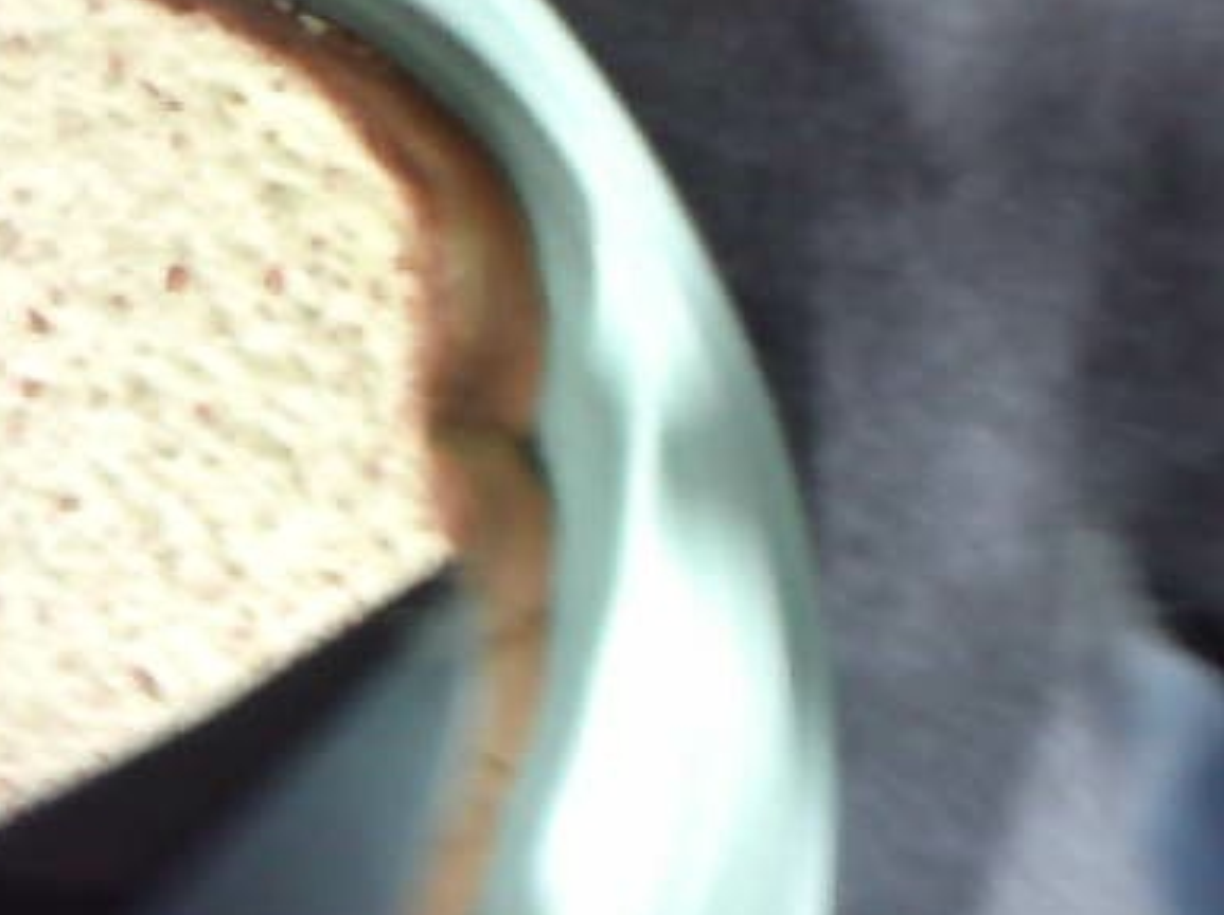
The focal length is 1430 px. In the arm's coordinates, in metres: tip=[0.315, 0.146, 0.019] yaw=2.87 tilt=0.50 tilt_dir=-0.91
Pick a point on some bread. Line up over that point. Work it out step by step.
Bread: at (151, 306)
Spot straight below the gripper: (816, 578)
Gap right in the image ≈ -0.066 m
Gap up in the image ≈ 0.024 m
Image right, in the arm's axes = (cos(yaw), sin(yaw)) = (cos(2.87), sin(2.87)) = (-0.963, 0.268)
Image up, in the arm's axes = (-sin(yaw), cos(yaw)) = (-0.268, -0.963)
Move = gap right * image right + gap up * image up = -0.066 * (-0.963, 0.268) + 0.024 * (-0.268, -0.963) = (0.057, -0.041) m
Target = tip + move = (0.315, 0.146) + (0.057, -0.041) = (0.372, 0.105) m
Distance to move = sqrt(0.057^2 + (-0.041)^2) = 0.070 m
Lined up before moving (within 0.02 m)? 0.070 >= 0.02, so no
